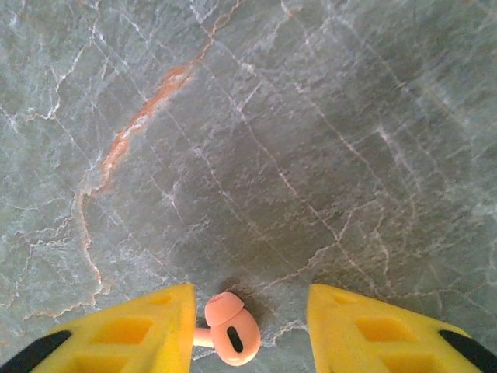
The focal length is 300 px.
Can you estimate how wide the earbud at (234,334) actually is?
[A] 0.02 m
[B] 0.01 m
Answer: A
